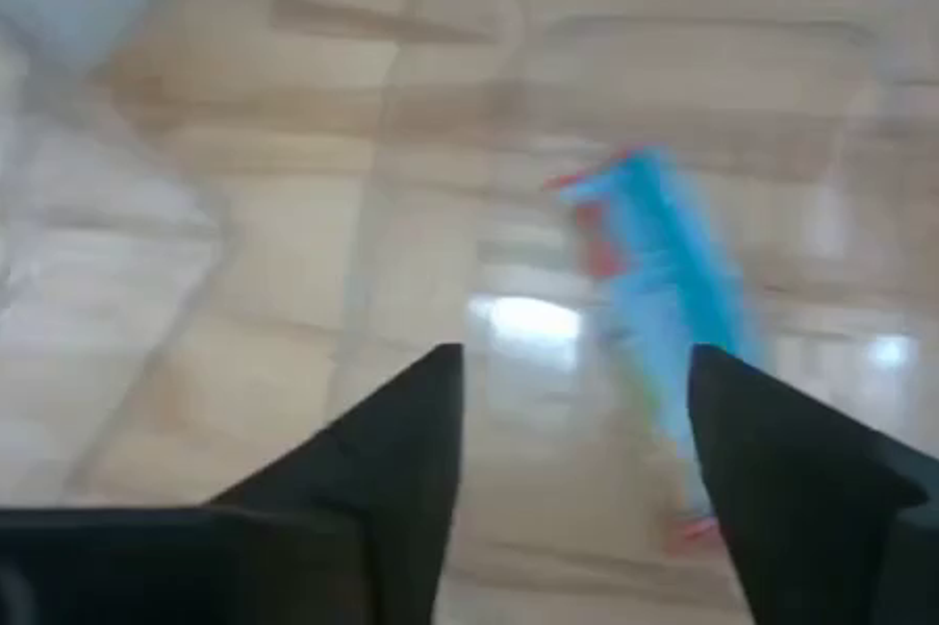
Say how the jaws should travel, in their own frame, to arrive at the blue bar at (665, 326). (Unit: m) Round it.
You'd move 0.04 m to the right, 0.04 m down and 0.09 m forward.
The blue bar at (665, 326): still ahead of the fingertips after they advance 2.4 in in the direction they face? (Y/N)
Y.
